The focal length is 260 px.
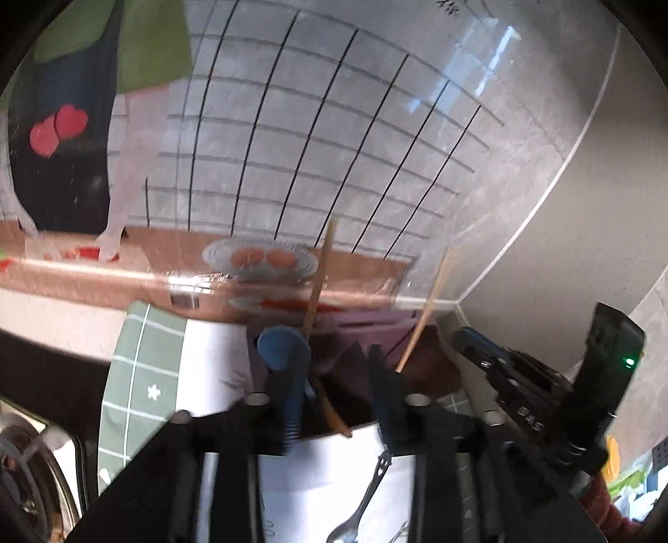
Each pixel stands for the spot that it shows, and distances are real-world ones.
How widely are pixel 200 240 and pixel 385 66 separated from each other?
21.0 centimetres

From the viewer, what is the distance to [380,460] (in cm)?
23.2

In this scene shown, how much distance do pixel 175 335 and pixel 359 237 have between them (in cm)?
22.5

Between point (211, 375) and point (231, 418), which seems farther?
point (211, 375)

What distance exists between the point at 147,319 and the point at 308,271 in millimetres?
188

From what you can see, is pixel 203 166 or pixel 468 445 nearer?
pixel 468 445

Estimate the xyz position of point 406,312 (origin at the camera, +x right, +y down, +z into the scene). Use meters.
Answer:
(0.072, 0.030, 0.251)

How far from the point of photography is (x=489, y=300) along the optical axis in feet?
1.105

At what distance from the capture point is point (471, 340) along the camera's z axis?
7.14 inches

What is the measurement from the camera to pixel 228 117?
139 mm

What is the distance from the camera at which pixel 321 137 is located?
167mm

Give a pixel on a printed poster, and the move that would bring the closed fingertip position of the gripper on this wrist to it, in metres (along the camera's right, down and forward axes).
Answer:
(313, 138), offset (-0.016, -0.140, 0.036)

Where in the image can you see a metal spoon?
(355, 514)

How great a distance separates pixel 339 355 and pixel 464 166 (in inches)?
8.35

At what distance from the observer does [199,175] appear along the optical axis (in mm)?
165

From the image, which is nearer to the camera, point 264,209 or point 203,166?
point 203,166

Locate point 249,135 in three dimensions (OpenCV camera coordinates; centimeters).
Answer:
(-6.1, -10.4, 15.4)

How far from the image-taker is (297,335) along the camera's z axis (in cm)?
16.7

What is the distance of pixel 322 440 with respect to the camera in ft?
0.759

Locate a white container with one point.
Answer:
(334, 472)
